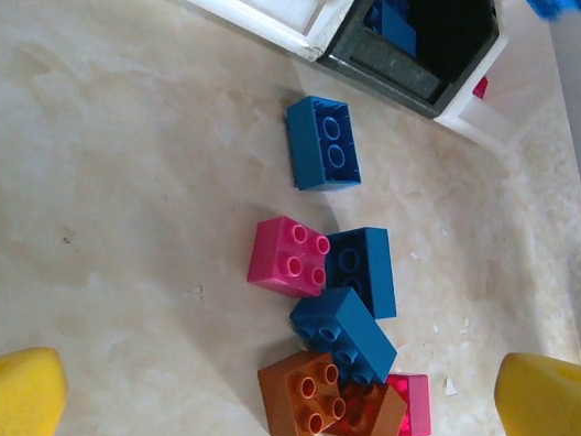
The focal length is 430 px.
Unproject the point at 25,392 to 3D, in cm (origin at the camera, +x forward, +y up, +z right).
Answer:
(7.9, -3.3, -5.0)

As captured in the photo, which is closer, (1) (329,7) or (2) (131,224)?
(2) (131,224)

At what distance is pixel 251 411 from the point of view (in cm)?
19.6

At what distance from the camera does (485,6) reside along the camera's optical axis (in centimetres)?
28.5

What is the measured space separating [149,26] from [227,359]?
0.156m

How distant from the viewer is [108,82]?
0.585 ft

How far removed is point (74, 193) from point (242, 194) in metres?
0.080

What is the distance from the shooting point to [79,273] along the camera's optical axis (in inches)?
6.18

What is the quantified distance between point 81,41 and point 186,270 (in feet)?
0.343

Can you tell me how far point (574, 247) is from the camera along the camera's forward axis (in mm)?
576

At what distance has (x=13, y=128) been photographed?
151 millimetres

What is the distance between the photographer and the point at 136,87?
18.7 cm

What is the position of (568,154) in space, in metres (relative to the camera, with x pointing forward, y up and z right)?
(0.642, 0.093, 0.408)

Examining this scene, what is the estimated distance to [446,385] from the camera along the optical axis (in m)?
0.308

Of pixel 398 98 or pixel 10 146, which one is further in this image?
pixel 398 98

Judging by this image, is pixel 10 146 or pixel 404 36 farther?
pixel 404 36

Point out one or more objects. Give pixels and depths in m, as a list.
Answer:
- counter (98, 222): 0.165 m
- pink brick (291, 255): 0.199 m
